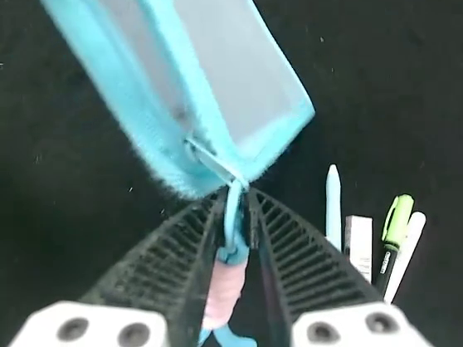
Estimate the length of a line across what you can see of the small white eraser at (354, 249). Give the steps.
Physical span ≈ 2.1 cm
Opposite edges: (344, 249), (372, 249)
Span in the image = 372 − 344 = 28 px
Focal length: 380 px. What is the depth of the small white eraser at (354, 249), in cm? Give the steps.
Distance from the camera = focal length × physical span ÷ span in the image = 380 × 2.1 ÷ 28 = 28.5 cm
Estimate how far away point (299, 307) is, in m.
0.081
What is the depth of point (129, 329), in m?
0.073
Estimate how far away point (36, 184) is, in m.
0.259
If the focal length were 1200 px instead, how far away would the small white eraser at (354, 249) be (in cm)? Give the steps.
Distance from the camera = focal length × physical span ÷ span in the image = 1200 × 2.1 ÷ 28 = 90.0 cm
